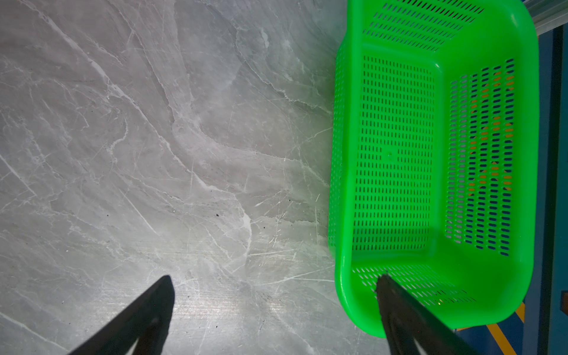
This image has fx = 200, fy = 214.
Input: Am I, at my fingertips, closer than 7.6 inches to the green perforated basket near 432,198? (yes/no)
Output: No.
